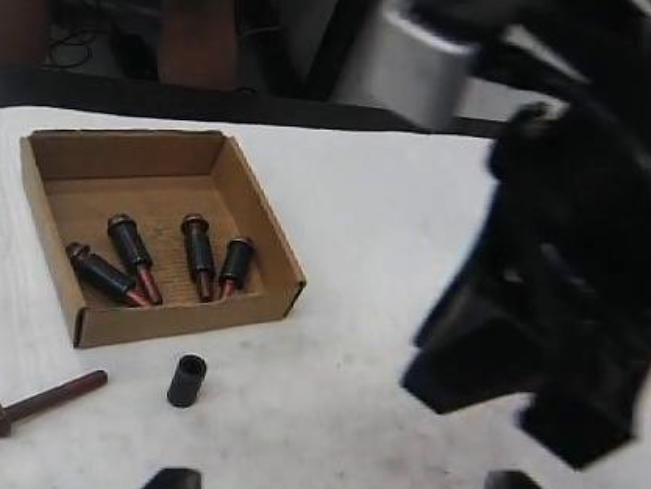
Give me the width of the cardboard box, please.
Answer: 15.8cm, roughly.
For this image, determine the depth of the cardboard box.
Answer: It's about 56.6cm away.
